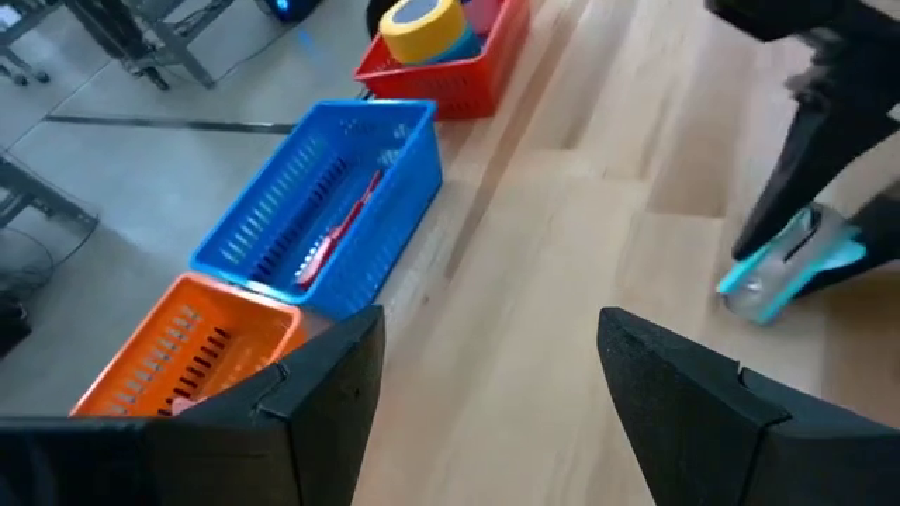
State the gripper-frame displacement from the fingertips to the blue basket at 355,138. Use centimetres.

8.6 left, then 2.3 up, then 26.0 forward

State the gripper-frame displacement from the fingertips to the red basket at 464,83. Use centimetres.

0.3 left, then 6.2 up, then 25.4 forward

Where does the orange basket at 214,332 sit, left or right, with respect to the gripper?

left

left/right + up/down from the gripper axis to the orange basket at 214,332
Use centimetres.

16.5 left, then 9.0 down

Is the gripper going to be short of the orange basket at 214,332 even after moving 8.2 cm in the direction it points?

Yes

